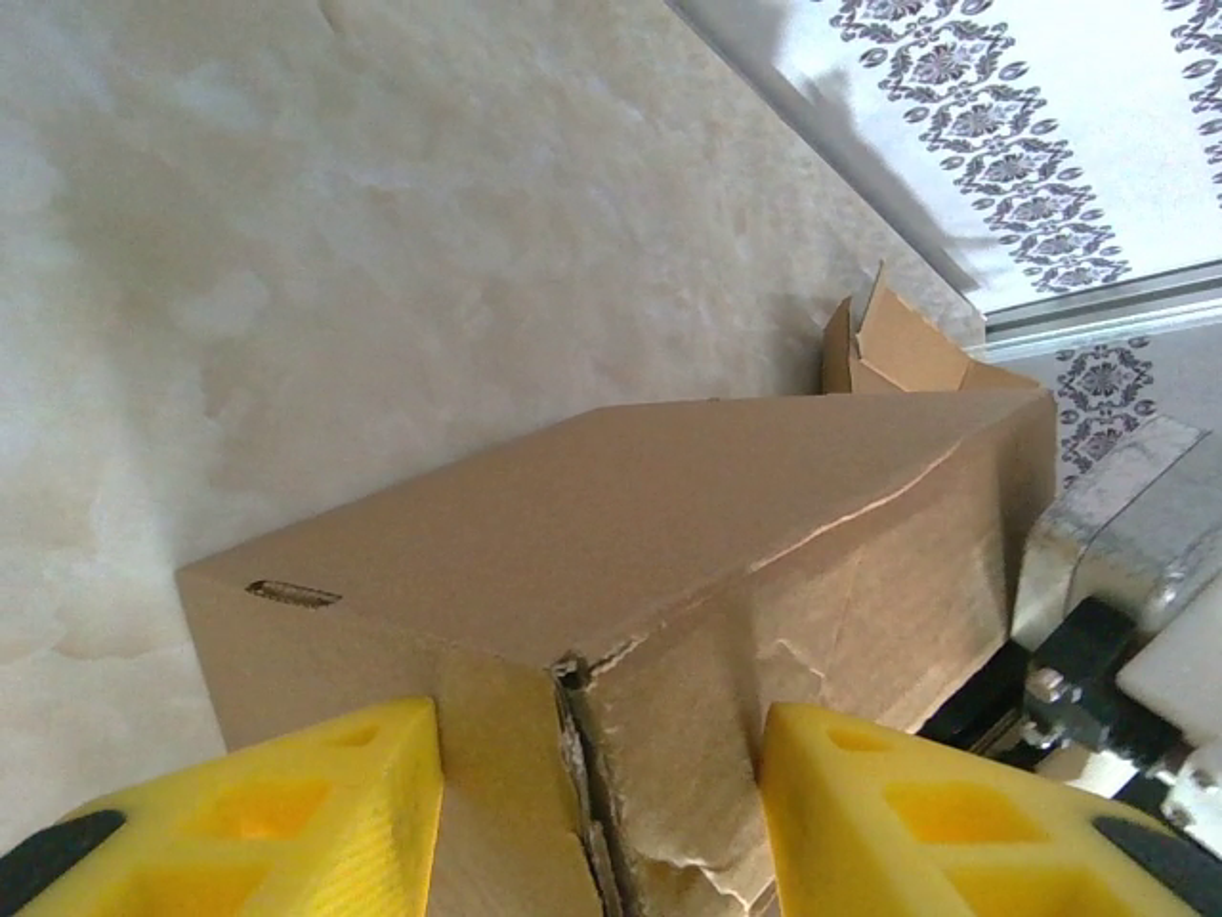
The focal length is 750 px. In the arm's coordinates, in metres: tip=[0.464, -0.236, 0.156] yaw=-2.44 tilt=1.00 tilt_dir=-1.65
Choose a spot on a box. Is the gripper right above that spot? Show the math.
Box: at (604, 591)
Going straight down, the gripper lands at: (604, 739)
Gap right in the image ≈ -0.001 m
Gap up in the image ≈ 0.018 m
Image right, in the arm's axes = (cos(yaw), sin(yaw)) = (cos(-2.44), sin(-2.44)) = (-0.764, -0.645)
Image up, in the arm's axes = (-sin(yaw), cos(yaw)) = (0.645, -0.764)
Move = gap right × image right + gap up × image up = -0.001 × (-0.764, -0.645) + 0.018 × (0.645, -0.764) = (0.012, -0.013) m
New position = tip + move = (0.464, -0.236) + (0.012, -0.013) = (0.476, -0.249) m
Length of the move = √(0.012² + (-0.013)²) = 0.018 m
Lined up (within 0.02 m)? 0.018 < 0.02, so yes
